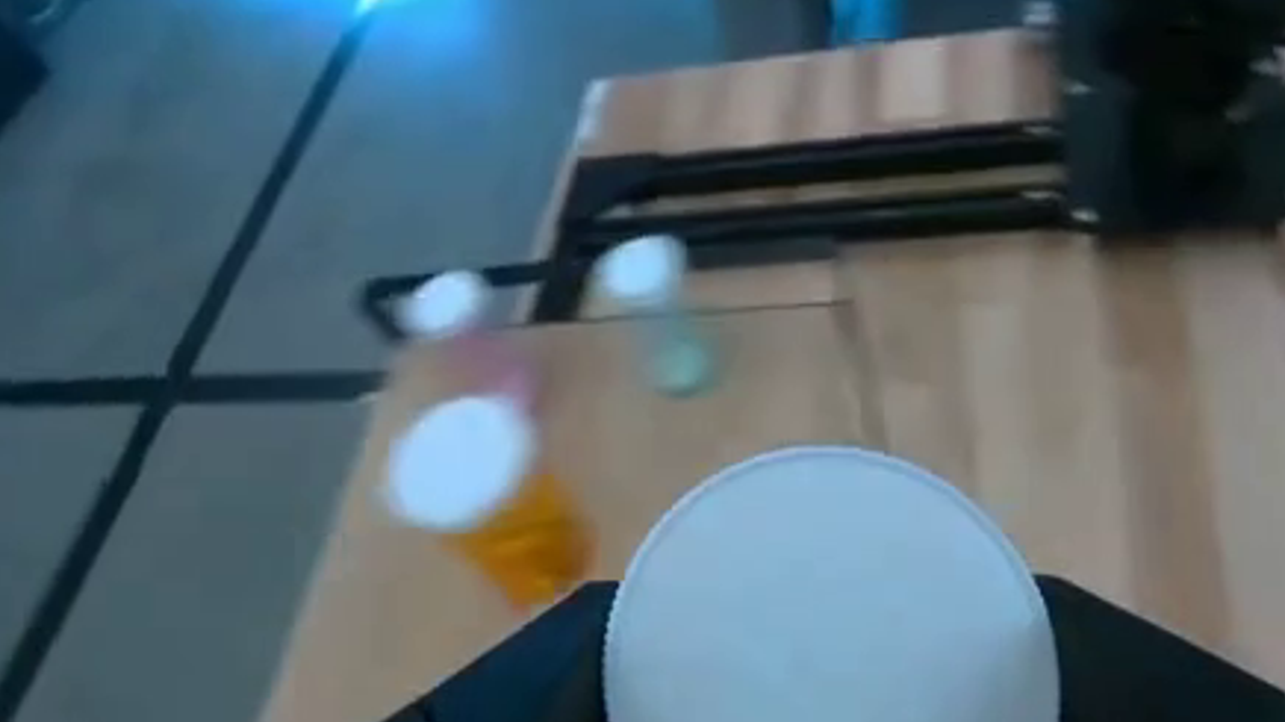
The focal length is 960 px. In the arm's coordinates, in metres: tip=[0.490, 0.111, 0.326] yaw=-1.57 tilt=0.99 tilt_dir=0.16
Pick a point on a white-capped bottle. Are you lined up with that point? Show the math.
White-capped bottle: pixel (835, 670)
Going straight down, the gripper lands at: (816, 627)
Gap right in the image ~ 0.003 m
Gap up in the image ~ -0.011 m
Image right, in the arm's axes = (cos(yaw), sin(yaw)) = (cos(-1.57), sin(-1.57)) = (0.001, -1.000)
Image up, in the arm's axes = (-sin(yaw), cos(yaw)) = (1.000, 0.001)
Move = gap right * image right + gap up * image up = 0.003 * (0.001, -1.000) + (-0.011) * (1.000, 0.001) = (-0.011, -0.003) m
Target = tip + move = (0.490, 0.111) + (-0.011, -0.003) = (0.479, 0.108) m
Distance to move = sqrt((-0.011)**2 + (-0.003)**2) = 0.011 m
Lined up (within 0.02 m)? 0.011 < 0.02, so yes
